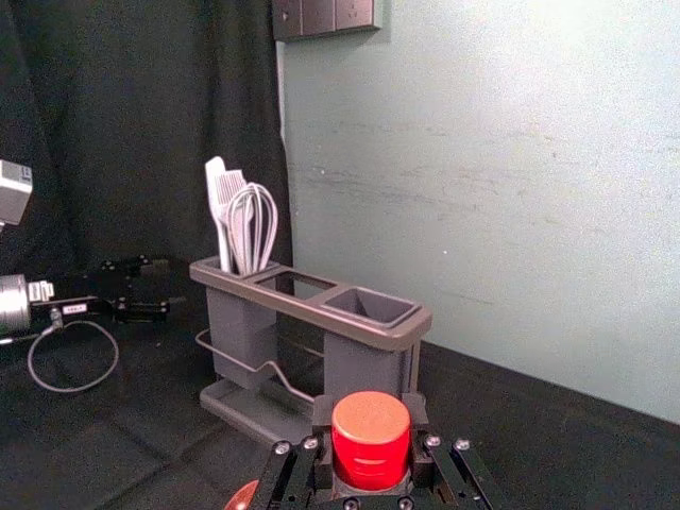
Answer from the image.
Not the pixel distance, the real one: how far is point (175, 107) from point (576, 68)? In the real scene, point (175, 107) and point (576, 68) are separated by 75.6 cm, point to point.
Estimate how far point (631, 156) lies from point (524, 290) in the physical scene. The straight-line distance between point (524, 290) and point (631, 156) is 28.2 cm.
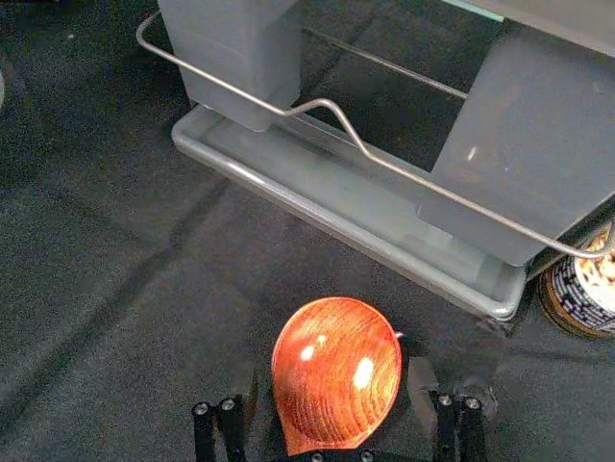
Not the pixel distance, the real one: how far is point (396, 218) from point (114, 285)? In the real scene, point (396, 218) and point (114, 285) are separated by 17.0 cm, point to point.
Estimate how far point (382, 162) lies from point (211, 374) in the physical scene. The straight-line distance between point (211, 374) and point (382, 162) is 13.7 cm.
